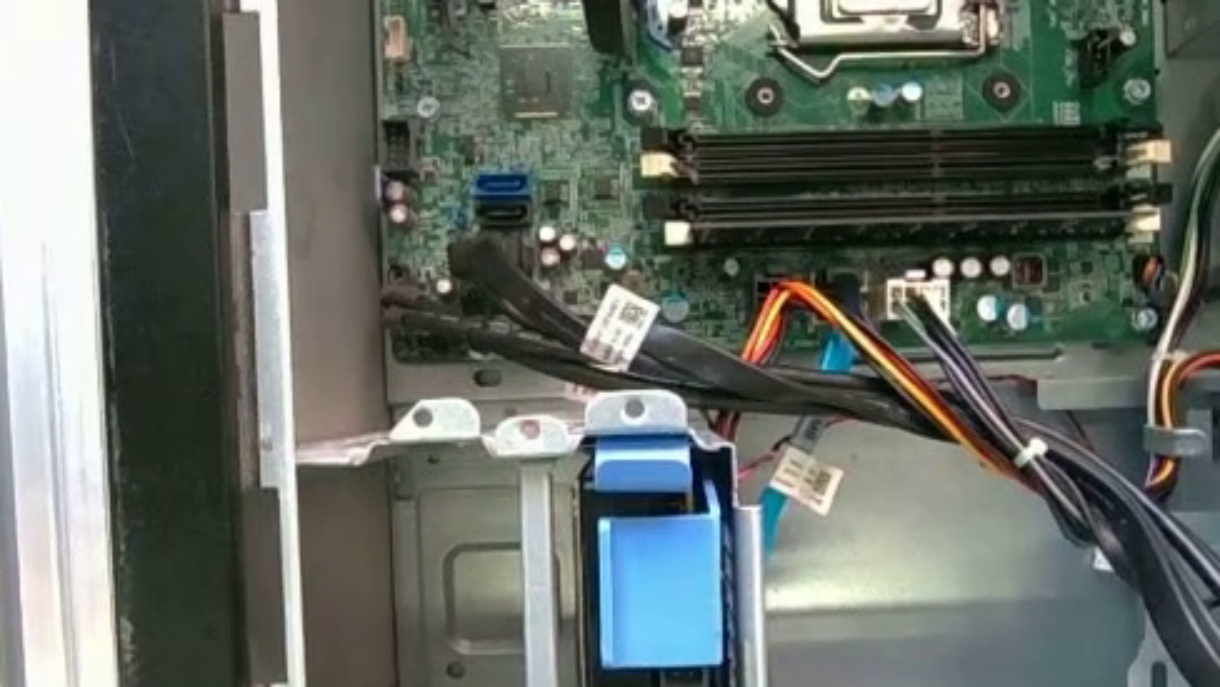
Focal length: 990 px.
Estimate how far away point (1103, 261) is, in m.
0.315
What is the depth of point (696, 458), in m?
0.176
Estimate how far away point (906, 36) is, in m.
0.306
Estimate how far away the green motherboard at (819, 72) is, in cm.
31.3
